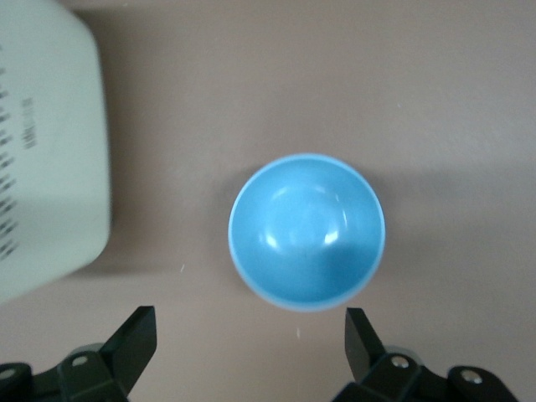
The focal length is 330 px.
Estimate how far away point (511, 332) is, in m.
0.343
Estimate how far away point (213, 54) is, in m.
0.322
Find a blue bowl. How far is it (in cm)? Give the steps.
Position in the image: (307, 225)
Opposite edges: (306, 154), (306, 311)
Apparent size = 311 − 154 = 157 px
Physical size ≈ 13.8 cm
Distance = focal length × physical size / apparent size = 330 × 13.8 / 157 = 29.0 cm
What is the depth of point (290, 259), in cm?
32.2
